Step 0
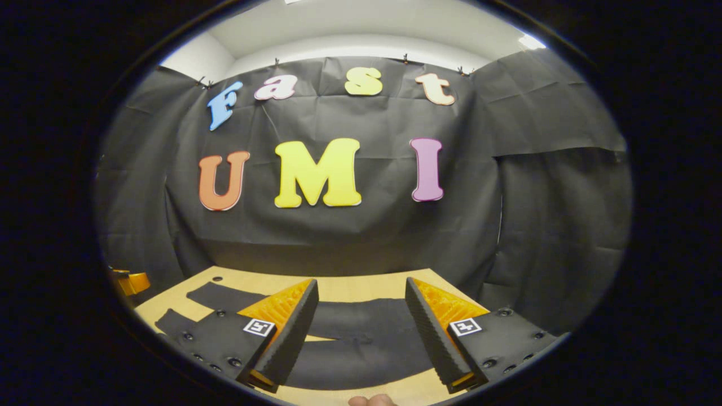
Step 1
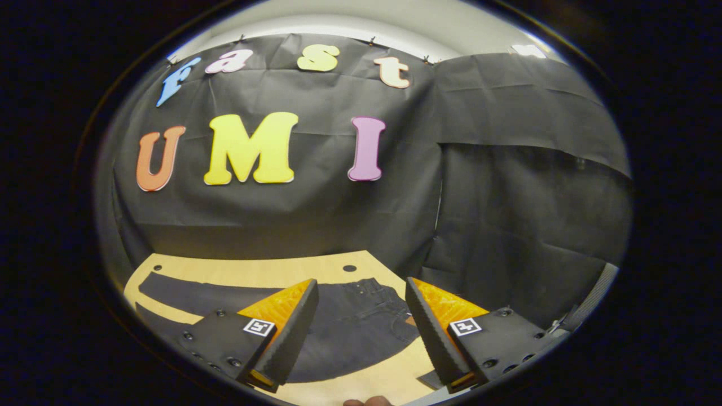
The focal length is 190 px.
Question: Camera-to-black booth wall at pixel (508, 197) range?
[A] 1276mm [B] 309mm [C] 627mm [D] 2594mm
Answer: [C]

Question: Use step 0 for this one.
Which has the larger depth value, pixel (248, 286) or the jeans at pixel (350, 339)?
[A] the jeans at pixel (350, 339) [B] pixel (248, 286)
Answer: [B]

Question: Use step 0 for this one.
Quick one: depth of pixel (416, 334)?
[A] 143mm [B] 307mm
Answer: [B]

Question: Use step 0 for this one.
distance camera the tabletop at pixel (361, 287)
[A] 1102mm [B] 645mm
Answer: [B]

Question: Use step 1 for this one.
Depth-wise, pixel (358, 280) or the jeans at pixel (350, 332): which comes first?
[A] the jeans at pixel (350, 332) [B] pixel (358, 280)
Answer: [A]

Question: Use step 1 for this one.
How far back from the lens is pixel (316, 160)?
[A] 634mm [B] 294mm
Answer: [A]

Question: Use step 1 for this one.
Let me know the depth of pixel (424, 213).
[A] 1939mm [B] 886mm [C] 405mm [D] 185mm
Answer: [B]

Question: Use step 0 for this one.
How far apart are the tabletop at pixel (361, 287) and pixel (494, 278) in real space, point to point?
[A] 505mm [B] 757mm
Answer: [B]

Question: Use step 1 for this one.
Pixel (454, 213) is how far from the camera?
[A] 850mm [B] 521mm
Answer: [A]

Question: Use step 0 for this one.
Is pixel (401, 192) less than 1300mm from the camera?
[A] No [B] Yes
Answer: [B]

